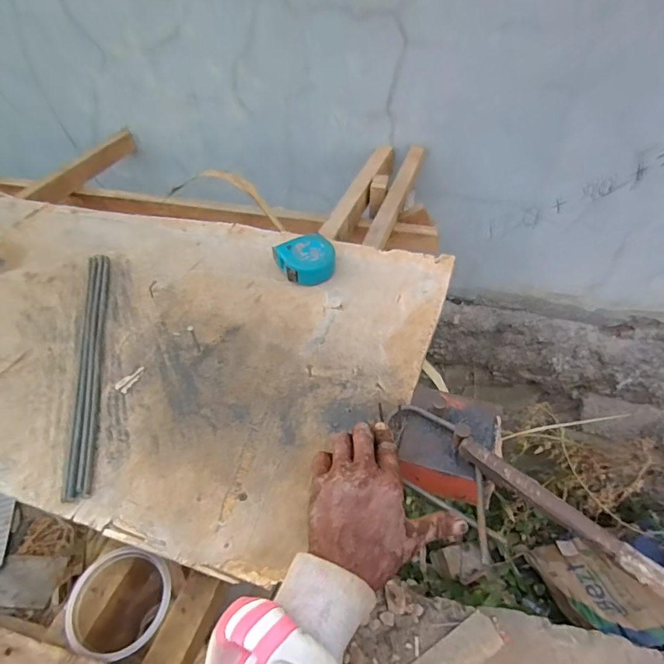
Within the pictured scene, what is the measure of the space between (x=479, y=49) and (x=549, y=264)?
61.8 centimetres

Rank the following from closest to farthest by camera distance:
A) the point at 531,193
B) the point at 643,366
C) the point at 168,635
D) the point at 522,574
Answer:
the point at 168,635, the point at 531,193, the point at 643,366, the point at 522,574

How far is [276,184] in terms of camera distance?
52.69 inches

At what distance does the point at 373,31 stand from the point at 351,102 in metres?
0.162

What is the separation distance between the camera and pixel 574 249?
4.140 ft

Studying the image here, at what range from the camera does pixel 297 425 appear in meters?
0.513

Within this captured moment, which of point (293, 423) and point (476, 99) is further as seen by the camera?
point (476, 99)

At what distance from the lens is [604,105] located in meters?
0.967

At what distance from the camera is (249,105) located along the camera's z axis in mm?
1202

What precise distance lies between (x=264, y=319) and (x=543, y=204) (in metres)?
0.906

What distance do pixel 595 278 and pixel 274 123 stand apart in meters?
0.987

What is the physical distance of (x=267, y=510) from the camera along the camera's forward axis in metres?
0.449

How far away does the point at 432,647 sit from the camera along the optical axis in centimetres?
120.4

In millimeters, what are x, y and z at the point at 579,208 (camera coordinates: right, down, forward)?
(628, -313, 1167)

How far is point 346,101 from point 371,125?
81 millimetres

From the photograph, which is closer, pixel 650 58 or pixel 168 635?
pixel 168 635

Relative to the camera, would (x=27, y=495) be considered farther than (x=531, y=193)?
No

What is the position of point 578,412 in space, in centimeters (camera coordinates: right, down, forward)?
(82.5, 27.0, 154.2)

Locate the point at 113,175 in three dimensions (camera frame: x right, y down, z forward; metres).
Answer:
(-0.717, -0.512, 1.509)

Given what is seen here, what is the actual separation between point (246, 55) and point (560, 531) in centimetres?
194.8

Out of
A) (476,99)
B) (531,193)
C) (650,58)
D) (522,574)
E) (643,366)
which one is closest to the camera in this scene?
(650,58)

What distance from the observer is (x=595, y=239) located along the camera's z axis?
4.012 feet

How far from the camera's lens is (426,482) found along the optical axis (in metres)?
0.487
